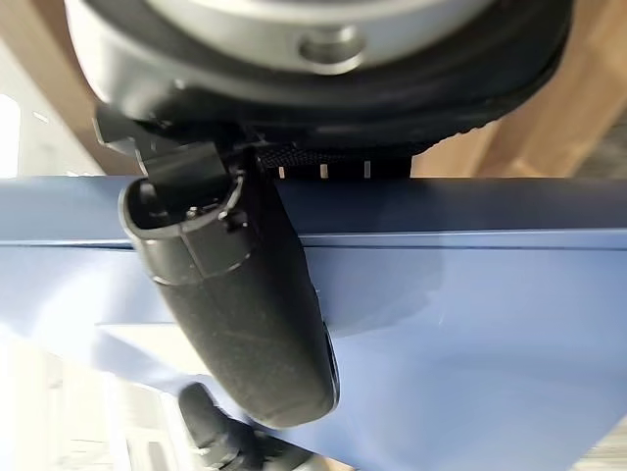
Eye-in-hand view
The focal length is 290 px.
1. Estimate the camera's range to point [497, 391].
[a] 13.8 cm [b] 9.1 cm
a
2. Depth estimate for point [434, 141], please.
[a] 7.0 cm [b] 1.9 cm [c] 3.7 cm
a
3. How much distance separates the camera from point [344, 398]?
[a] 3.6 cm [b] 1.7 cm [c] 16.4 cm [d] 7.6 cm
c
